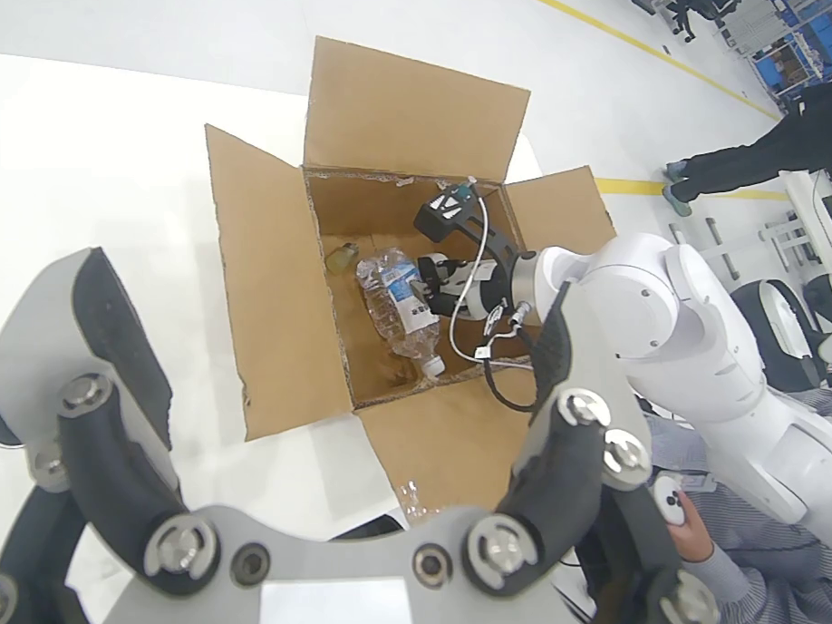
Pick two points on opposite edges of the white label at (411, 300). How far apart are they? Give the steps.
True size ≈ 8.4 cm
Edges: (395, 267), (423, 326)
Apparent size = sqrt((423 - 395)^2 + (326 - 267)^2) = 65 px
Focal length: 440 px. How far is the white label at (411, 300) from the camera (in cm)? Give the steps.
Depth = focal length * true size / apparent size = 440 * 8.4 / 65 = 56.9 cm
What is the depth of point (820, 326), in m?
3.926
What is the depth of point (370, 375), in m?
0.567
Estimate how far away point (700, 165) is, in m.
2.795
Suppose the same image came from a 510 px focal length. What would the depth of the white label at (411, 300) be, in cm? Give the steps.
Depth = focal length * true size / apparent size = 510 * 8.4 / 65 = 65.9 cm
